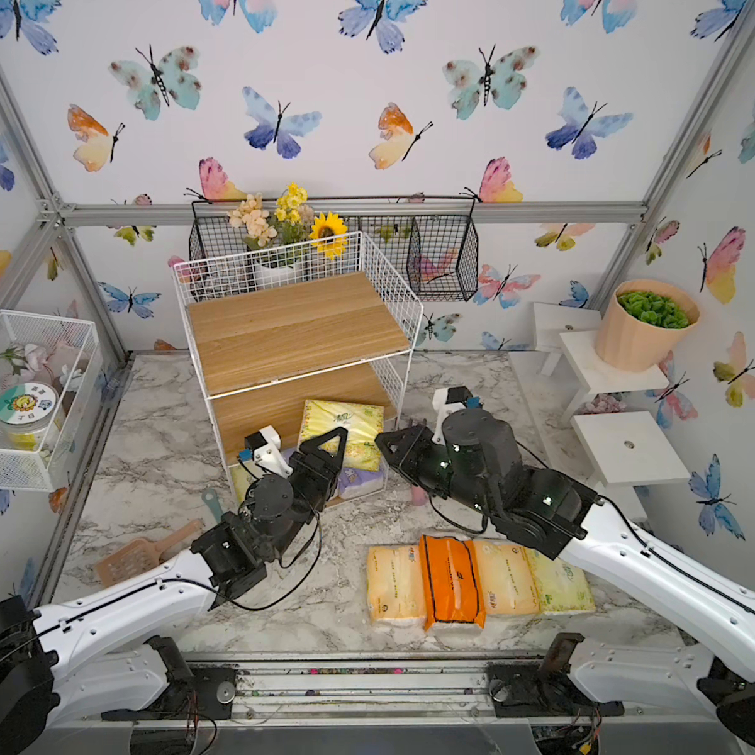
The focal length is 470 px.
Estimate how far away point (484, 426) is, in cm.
50.5
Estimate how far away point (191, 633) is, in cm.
81.8
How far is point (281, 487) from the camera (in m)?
0.56
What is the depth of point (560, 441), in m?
1.04
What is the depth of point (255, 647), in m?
0.80
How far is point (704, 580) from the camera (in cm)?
43.2
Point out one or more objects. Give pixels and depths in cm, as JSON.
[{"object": "pink pot with green plant", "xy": [642, 324], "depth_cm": 79.1}, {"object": "artificial pink rose stem", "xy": [60, 363], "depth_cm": 80.0}, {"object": "aluminium base rail", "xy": [455, 695], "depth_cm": 75.9}, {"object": "round green-lidded jar", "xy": [25, 409], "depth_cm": 66.1}, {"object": "artificial flower bouquet in pot", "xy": [280, 232], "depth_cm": 86.6}]
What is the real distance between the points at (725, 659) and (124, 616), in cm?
56.1
